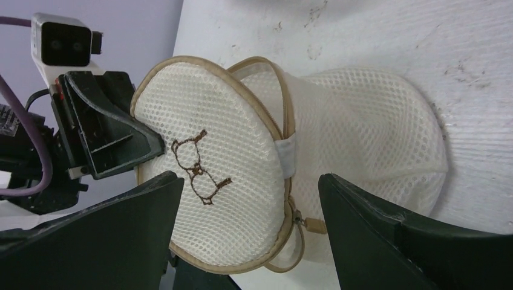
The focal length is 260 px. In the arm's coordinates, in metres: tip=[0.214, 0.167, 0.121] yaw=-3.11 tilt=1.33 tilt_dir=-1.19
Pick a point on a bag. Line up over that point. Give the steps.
Bag: at (262, 128)
Where the gripper would land: (271, 179)
Gap right in the picture ~ 0.008 m (measured parallel to the ground, though from here the point appears left of the landing spot)
Gap up in the picture ~ 0.028 m
Picture right, in the arm's axes = (cos(yaw), sin(yaw)) = (cos(-3.11), sin(-3.11)) = (-1.000, -0.032)
Picture up, in the arm's axes = (-sin(yaw), cos(yaw)) = (0.032, -1.000)
Move = gap right * picture right + gap up * picture up = 0.008 * (-1.000, -0.032) + 0.028 * (0.032, -1.000) = (-0.007, -0.028) m
Goal = tip + move = (0.214, 0.167) + (-0.007, -0.028) = (0.207, 0.139) m
Length of the move = sqrt((-0.007)**2 + (-0.028)**2) = 0.029 m
Lined up to begin with (within 0.02 m)? 0.029 >= 0.02, so no
